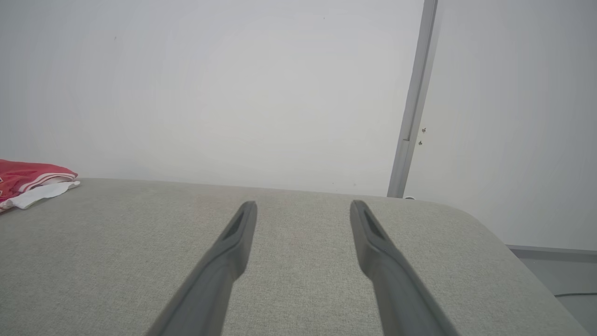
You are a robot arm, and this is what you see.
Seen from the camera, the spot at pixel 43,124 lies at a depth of 701 mm.
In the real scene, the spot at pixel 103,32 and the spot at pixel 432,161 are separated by 1001 mm, point to point.
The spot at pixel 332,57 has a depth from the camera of 579 mm.
